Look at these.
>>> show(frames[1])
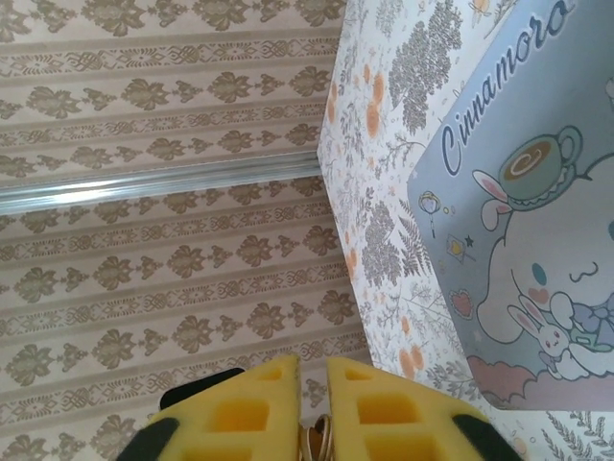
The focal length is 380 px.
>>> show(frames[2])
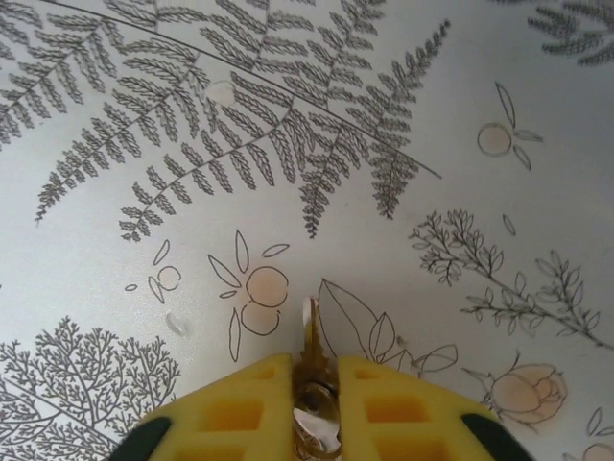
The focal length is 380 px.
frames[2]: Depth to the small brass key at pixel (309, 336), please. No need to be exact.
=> ~4 inches.
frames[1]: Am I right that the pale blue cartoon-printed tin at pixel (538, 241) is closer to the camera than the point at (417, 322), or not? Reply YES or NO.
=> YES.
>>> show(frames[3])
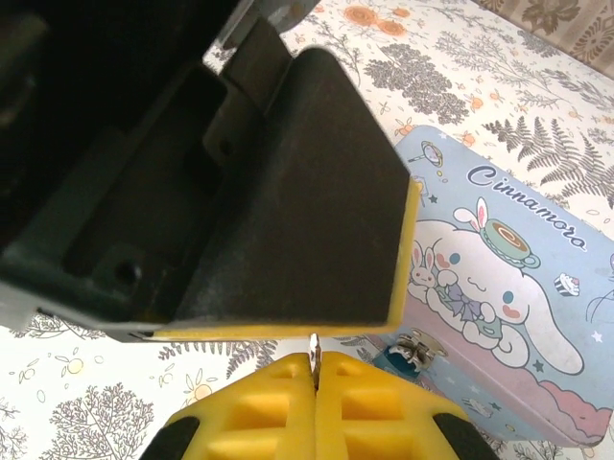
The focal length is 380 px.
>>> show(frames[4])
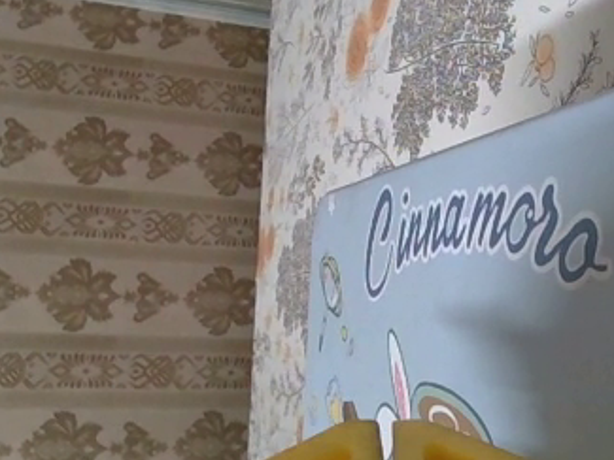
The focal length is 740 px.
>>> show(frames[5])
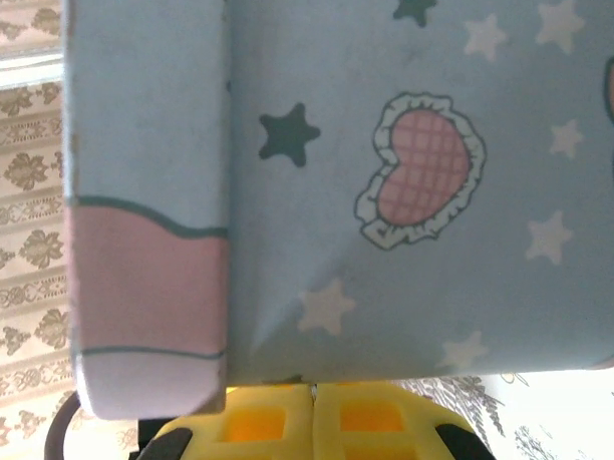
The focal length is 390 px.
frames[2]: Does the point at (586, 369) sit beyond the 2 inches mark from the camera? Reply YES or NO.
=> YES.
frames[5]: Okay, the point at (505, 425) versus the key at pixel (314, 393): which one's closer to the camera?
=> The key at pixel (314, 393).
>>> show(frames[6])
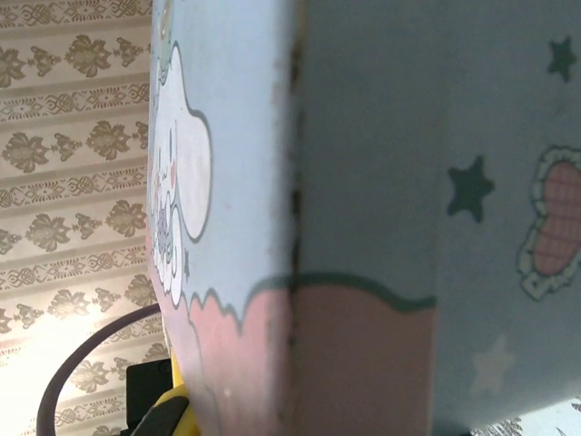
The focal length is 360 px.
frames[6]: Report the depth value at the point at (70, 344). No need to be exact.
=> ~26 inches.
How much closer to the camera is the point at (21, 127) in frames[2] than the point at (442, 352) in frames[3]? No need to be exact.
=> 4 inches.
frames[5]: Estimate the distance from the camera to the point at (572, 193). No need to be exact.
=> ~2 inches.
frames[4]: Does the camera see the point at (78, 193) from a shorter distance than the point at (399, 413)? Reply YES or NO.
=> NO.
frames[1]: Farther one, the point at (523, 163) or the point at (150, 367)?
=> The point at (150, 367).
